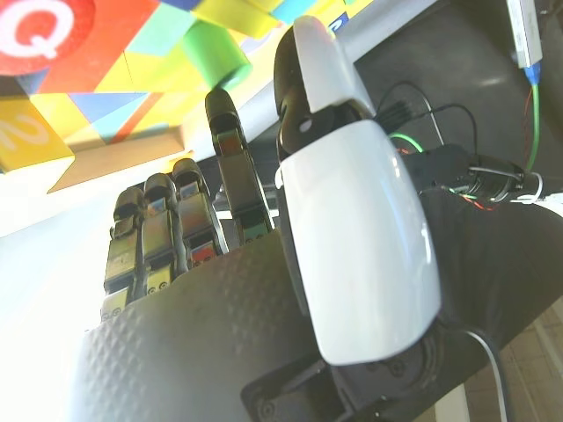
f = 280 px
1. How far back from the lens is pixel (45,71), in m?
0.102 m
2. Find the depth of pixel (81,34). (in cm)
6.8 cm
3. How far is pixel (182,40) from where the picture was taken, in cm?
13.7 cm
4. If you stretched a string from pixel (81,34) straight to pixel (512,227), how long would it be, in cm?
78.6 cm
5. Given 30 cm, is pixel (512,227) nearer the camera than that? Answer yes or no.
no
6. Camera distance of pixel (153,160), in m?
0.204 m
